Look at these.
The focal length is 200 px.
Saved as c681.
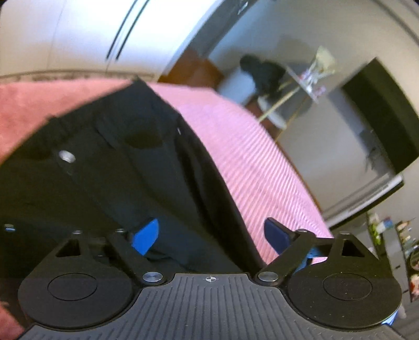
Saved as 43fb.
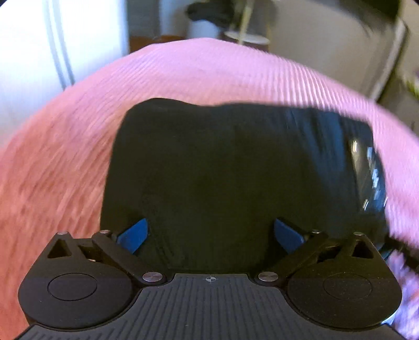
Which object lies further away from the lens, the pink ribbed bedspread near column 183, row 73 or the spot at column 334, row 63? The spot at column 334, row 63.
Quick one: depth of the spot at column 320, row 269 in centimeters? Around 6.1 cm.
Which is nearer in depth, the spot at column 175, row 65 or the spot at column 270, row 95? The spot at column 270, row 95.
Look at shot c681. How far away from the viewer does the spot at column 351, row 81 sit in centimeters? Around 133.5 cm.
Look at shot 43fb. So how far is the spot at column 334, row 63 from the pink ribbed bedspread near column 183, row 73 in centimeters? Around 175.5 cm.
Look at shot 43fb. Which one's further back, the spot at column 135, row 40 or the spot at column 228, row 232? The spot at column 135, row 40.
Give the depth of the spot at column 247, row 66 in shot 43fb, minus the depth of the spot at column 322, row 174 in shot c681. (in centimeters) -136.5 cm.
